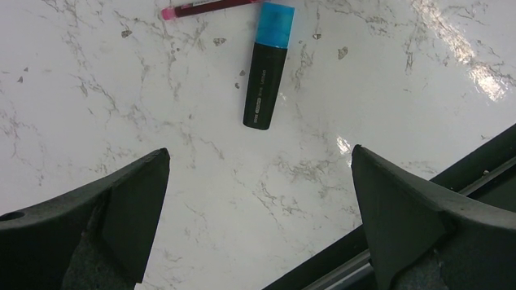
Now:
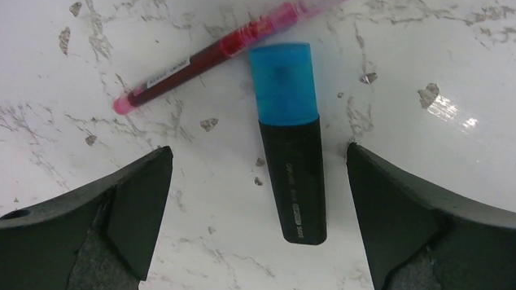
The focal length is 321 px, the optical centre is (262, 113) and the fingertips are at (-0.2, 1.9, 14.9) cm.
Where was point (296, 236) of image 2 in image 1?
[252, 121]
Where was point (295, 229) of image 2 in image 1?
[253, 116]
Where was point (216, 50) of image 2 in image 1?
out of view
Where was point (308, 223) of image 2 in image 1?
[262, 114]
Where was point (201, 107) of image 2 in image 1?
[218, 29]
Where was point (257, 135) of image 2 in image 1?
[247, 55]
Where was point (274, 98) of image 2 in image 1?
[269, 29]
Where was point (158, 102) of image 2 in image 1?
[190, 19]
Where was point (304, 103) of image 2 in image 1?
[283, 37]
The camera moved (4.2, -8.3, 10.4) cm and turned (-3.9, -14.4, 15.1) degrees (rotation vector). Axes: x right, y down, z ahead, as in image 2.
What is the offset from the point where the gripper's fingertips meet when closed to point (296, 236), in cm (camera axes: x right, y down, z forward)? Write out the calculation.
Same point in image 1: (252, 121)
Lens distortion: small
Without the rotation = (252, 121) rotated by (3.9, 14.4, -15.1) degrees = (333, 91)
Parallax in y = 91 - 236 = -145 px
Pixels from centre = 91 - 113 = -22 px
Depth = (focal length * move down - pixels from centre * move ahead) / parallax = (321 * (-8.3) - (-22) * 10.4) / (-145) = (-2664.3 - (-228.8)) / (-145) = -2435.5 / (-145) = 16.8 cm
Right of the camera = (x - centre x) * depth / focal length = (296 - 262) * 16.8 / 321 = 1.8 cm
Down from the camera = (y - centre y) * depth / focal length = (236 - 113) * 16.8 / 321 = 6.4 cm
From the fingertips = (right, down, depth) - fingertips = (1.8, 6.4, 16.8) - (-0.2, 1.9, 14.9) = (2.0, 4.5, 1.9) cm
Between the fingers? no
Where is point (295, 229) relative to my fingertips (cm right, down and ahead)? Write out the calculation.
Same point in image 1: (253, 116)
Lens distortion: small
Without the rotation = (253, 116) rotated by (3.9, 14.4, -15.1) degrees = (332, 86)
Parallax in y = 86 - 229 = -143 px
Pixels from centre = 86 - 113 = -27 px
Depth = (focal length * move down - pixels from centre * move ahead) / parallax = (321 * (-8.3) - (-27) * 10.4) / (-143) = (-2664.3 - (-280.8)) / (-143) = -2383.5 / (-143) = 16.7 cm
Right of the camera = (x - centre x) * depth / focal length = (295 - 262) * 16.7 / 321 = 1.7 cm
Down from the camera = (y - centre y) * depth / focal length = (229 - 113) * 16.7 / 321 = 6.0 cm
From the fingertips = (right, down, depth) - fingertips = (1.7, 6.0, 16.7) - (-0.2, 1.9, 14.9) = (1.9, 4.1, 1.8) cm
Between the fingers? no
